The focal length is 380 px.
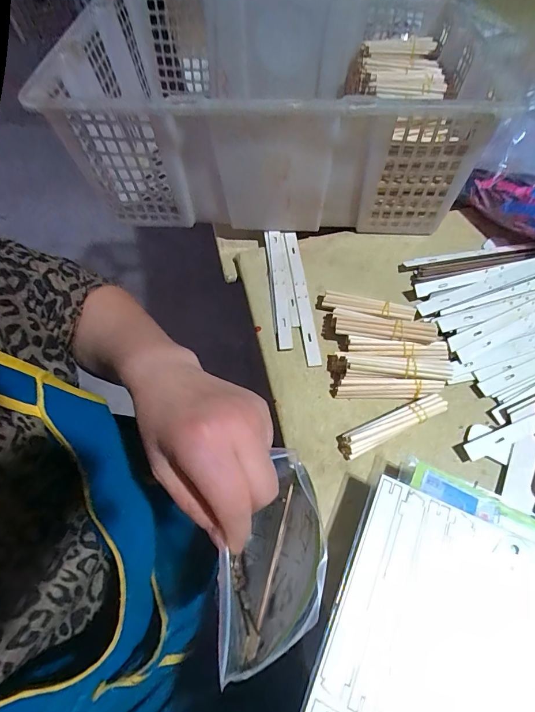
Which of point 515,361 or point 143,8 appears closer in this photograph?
point 515,361

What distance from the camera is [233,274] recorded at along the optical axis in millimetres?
493

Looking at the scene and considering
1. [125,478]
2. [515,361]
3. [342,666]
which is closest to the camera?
[342,666]

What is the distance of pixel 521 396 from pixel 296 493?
0.792ft

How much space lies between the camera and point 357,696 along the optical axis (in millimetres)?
238

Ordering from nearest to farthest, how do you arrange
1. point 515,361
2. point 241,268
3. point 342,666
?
point 342,666 → point 515,361 → point 241,268

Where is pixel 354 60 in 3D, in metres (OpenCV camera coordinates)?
(0.126, -0.428, 0.537)

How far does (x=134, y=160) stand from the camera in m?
0.41

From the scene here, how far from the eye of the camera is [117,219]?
0.49 meters

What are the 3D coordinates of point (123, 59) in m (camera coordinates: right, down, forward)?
(-0.189, -0.390, 0.496)

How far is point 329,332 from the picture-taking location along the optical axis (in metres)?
0.42

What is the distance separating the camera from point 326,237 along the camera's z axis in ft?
1.63

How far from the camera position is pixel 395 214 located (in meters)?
0.47

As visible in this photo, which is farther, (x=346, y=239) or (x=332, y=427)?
(x=346, y=239)

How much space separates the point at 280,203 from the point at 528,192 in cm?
29.0

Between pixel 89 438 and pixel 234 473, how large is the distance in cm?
15.3

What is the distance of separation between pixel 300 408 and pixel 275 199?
0.24 metres

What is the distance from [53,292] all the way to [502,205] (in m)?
0.51

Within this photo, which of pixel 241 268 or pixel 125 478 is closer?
pixel 125 478

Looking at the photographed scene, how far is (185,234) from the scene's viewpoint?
509 millimetres

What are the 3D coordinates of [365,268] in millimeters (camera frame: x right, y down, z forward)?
(125, -110, 477)

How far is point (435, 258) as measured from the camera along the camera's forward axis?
45.8 centimetres

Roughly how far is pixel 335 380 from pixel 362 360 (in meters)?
0.04
